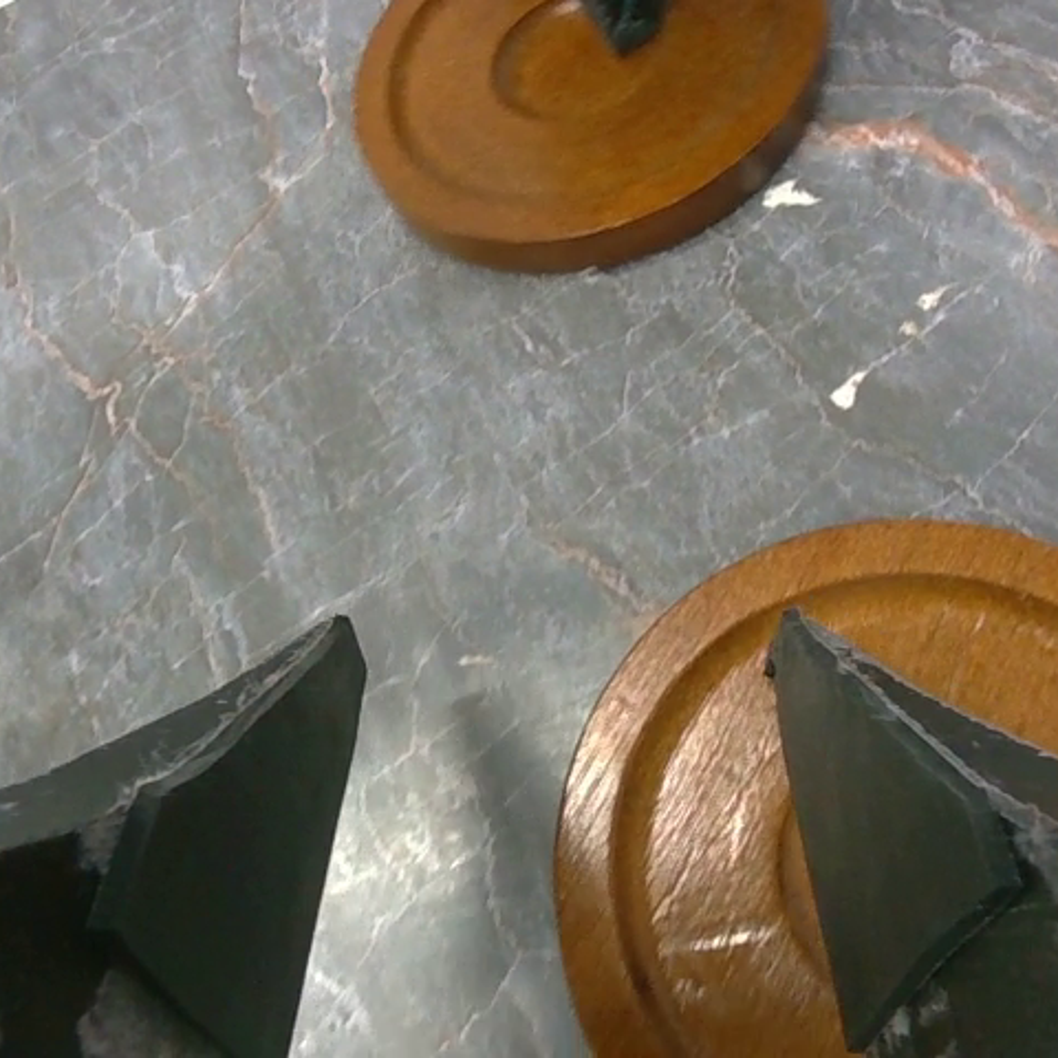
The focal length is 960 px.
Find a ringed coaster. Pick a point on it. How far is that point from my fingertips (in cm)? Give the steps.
Where the fingertips would meet: at (564, 639), depth ≈ 15.0 cm
Ringed coaster: at (563, 153), depth ≈ 20.3 cm
Forward = object depth − fingertip depth = 20.3 − 15.0 = 5.3 cm
Right of the fingertips ≈ -0.1 cm
Down from the fingertips ≈ -9.8 cm
Total distance = √(forward² + right² + down²) = √(5.3² + (-0.1)² + (-9.8)²) = 11.1 cm
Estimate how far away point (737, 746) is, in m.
0.154
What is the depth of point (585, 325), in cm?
19.9
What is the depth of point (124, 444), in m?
0.222
